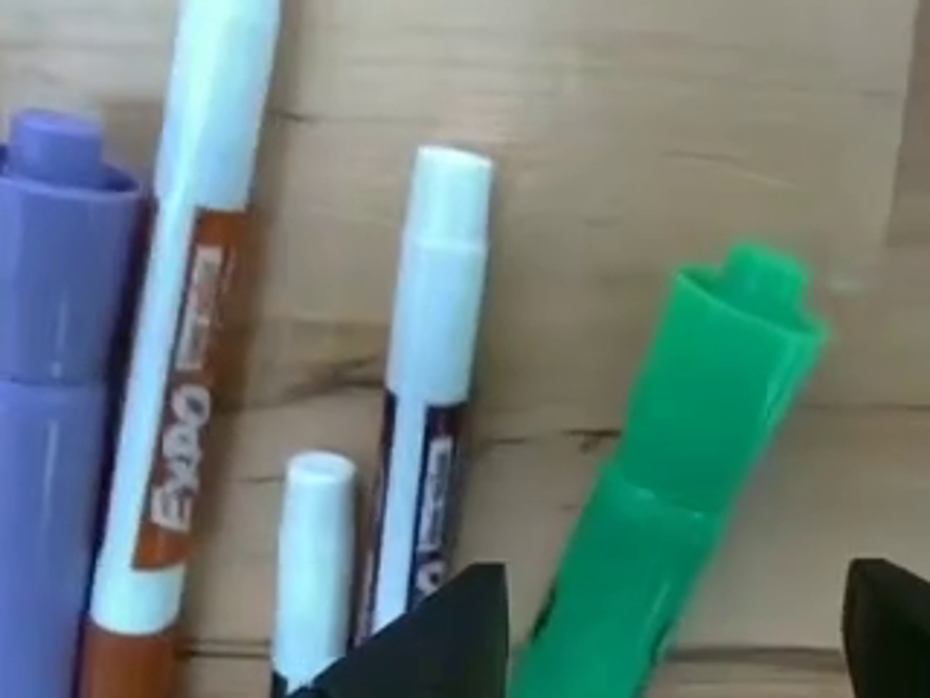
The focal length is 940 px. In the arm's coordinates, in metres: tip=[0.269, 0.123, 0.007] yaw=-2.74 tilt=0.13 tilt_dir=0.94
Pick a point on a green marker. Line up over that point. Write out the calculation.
Green marker: pixel (655, 536)
Going straight down, the gripper lands at: (687, 570)
Offset right in the picture ≈ -0.004 m
Offset up in the picture ≈ 0.005 m
Picture right, in the arm's axes = (cos(yaw), sin(yaw)) = (cos(-2.74), sin(-2.74)) = (-0.920, -0.391)
Picture up, in the arm's axes = (-sin(yaw), cos(yaw)) = (0.391, -0.920)
Move = offset right · picture right + offset up · picture up = -0.004 · (-0.920, -0.391) + 0.005 · (0.391, -0.920) = (0.006, -0.003) m
Goal = tip + move = (0.269, 0.123) + (0.006, -0.003) = (0.275, 0.120) m
Length of the move = √(0.006² + (-0.003)²) = 0.007 m
Lined up to begin with (within 0.02 m)? 0.007 < 0.02, so yes
